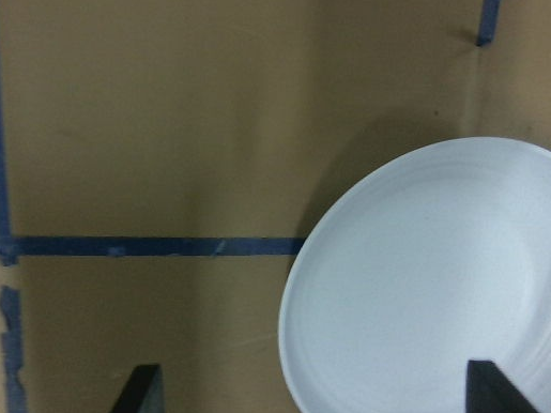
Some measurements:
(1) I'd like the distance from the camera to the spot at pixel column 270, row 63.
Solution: It's about 0.244 m away.
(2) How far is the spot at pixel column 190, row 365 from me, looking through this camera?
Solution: Close to 0.276 m.
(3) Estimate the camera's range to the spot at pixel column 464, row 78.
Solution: Approximately 0.267 m.
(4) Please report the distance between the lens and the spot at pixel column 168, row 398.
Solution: It's 0.278 m away.
